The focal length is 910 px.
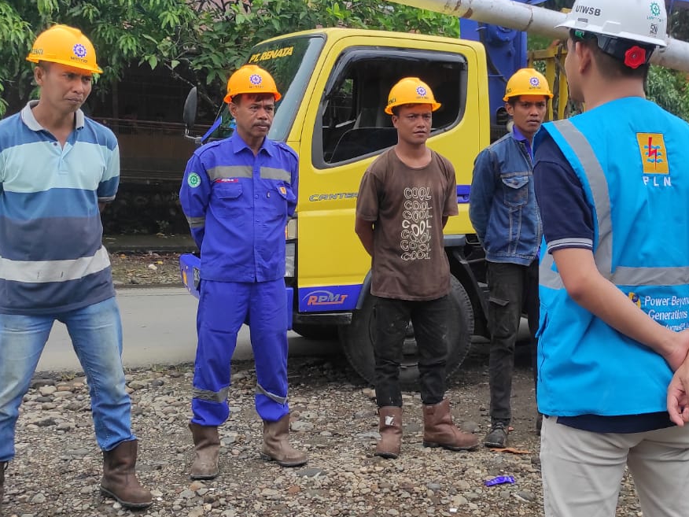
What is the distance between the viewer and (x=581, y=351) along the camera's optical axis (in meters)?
2.07

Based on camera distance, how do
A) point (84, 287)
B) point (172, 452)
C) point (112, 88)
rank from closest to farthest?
point (84, 287) → point (172, 452) → point (112, 88)

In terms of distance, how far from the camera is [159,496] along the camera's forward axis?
4.16 metres

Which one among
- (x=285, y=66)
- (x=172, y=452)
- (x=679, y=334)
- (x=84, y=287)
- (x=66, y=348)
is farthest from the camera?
(x=66, y=348)

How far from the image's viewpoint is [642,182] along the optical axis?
2014 mm

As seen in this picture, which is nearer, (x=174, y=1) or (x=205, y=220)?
(x=205, y=220)

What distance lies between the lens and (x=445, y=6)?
18.7 ft

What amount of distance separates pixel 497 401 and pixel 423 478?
744 millimetres

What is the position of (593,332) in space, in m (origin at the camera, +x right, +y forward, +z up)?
(0.57, 2.05, -0.17)

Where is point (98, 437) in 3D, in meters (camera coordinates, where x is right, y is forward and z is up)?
(-1.04, 4.07, -0.77)

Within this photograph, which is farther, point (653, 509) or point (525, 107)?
point (525, 107)

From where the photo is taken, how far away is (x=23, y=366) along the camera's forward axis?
3.79 m

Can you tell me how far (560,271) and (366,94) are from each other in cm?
396

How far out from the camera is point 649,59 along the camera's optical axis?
2153mm

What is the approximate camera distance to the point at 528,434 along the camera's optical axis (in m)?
5.01

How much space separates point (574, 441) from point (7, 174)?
256 centimetres

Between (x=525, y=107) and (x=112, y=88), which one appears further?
(x=112, y=88)

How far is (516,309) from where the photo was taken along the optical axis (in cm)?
483

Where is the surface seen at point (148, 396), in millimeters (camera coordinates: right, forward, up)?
(-1209, 5889, -856)

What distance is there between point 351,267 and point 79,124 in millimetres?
2117

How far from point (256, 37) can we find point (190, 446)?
26.6 ft

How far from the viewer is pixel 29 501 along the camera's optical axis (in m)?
4.13

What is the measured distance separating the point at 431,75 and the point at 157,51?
6997 millimetres
